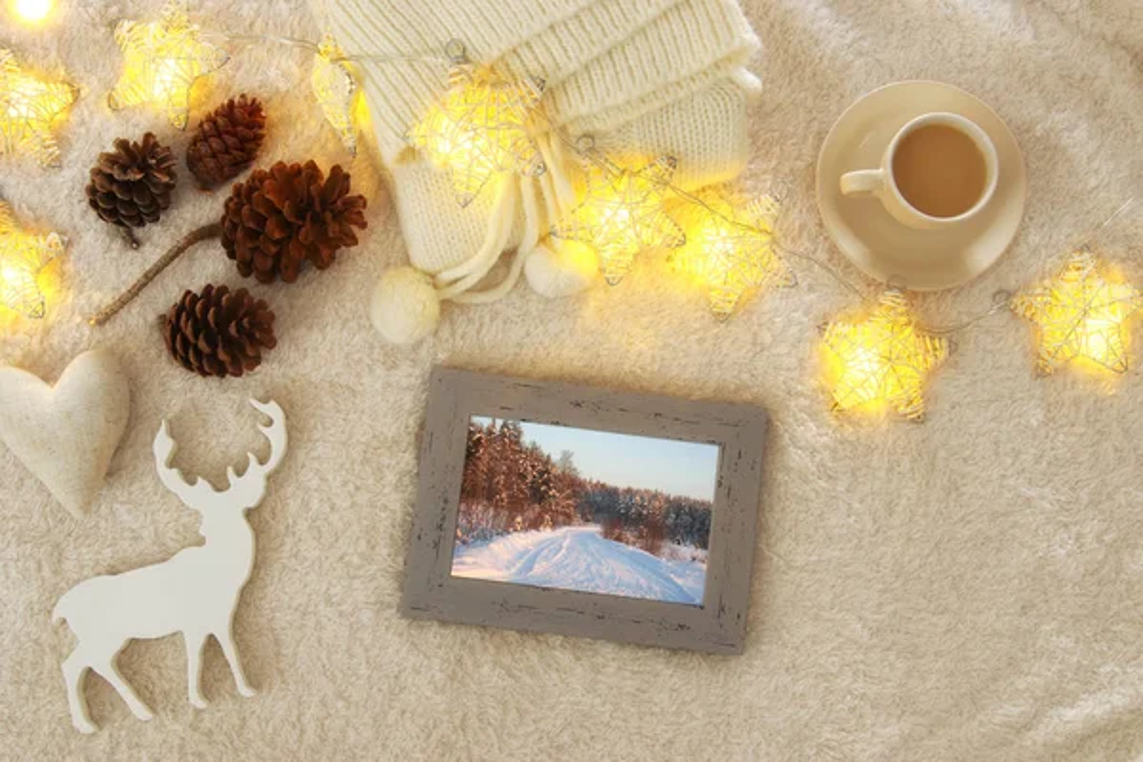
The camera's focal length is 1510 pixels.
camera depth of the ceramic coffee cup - 35.5 in
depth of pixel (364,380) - 37.6 in
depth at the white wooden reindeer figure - 36.7 in
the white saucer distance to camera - 36.6 in
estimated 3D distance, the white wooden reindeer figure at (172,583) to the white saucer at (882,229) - 19.2 in
